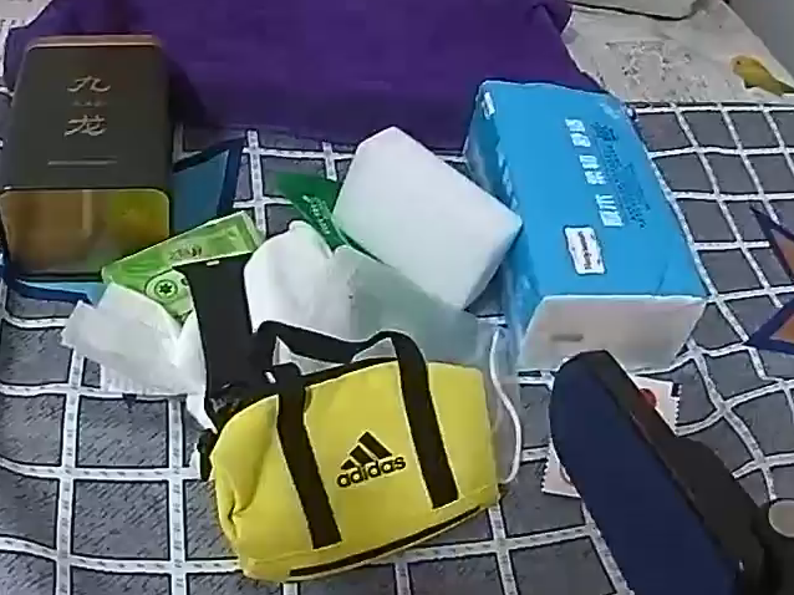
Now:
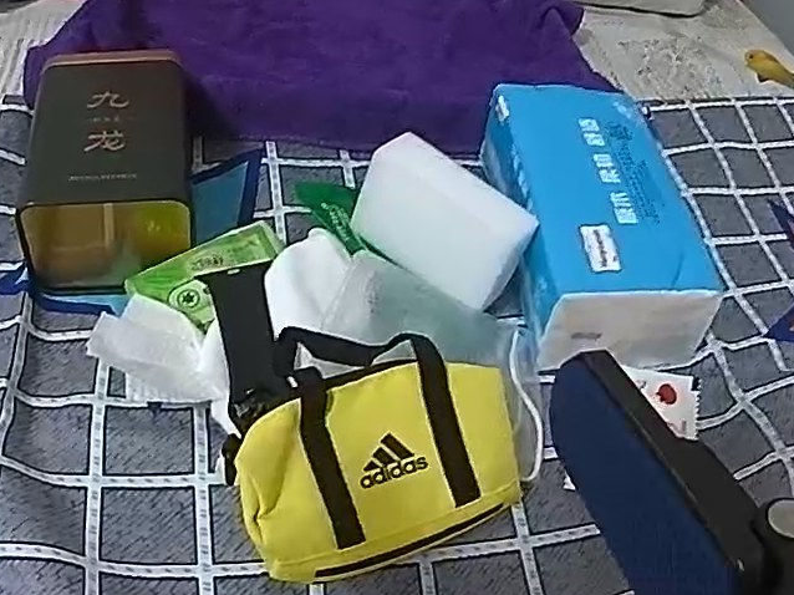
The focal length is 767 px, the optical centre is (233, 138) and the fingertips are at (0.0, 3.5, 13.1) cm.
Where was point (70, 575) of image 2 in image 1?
[40, 569]
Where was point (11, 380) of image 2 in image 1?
out of view
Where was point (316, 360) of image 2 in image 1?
[295, 355]
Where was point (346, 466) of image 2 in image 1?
[323, 464]
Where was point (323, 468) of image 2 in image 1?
[299, 466]
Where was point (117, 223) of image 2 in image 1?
[96, 210]
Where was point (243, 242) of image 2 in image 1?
[222, 232]
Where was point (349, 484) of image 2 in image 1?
[325, 483]
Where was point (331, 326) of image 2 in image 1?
[310, 321]
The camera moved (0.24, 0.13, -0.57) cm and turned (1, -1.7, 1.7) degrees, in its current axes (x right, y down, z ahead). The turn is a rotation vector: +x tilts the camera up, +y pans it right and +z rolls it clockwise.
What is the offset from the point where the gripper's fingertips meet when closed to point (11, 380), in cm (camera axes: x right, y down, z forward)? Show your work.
Same point in image 1: out of view, so can't triangulate
Estimated depth ~ 31.0 cm
Right of the camera ~ -9.6 cm
Down from the camera ~ 10.5 cm
Offset = (right, down, depth) - fingertips = (-9.6, 10.5, 31.0) - (0.0, 3.5, 13.1) = (-9.6, 7.0, 17.9) cm
Would closing now pinch that exact spot? no
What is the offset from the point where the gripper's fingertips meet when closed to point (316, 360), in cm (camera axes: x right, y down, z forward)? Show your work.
Same point in image 1: (295, 355)
Lens distortion: small
Without the rotation = (295, 355) rotated by (-1, 1.7, -1.7) degrees = (325, 368)
Parallax in x = 325 - 316 = 9 px, too small to triangulate
Estimated depth ~ 28.8 cm
Right of the camera ~ 3.2 cm
Down from the camera ~ 8.6 cm
Offset = (right, down, depth) - fingertips = (3.2, 8.6, 28.8) - (0.0, 3.5, 13.1) = (3.2, 5.1, 15.7) cm
Would closing now pinch that exact spot? no
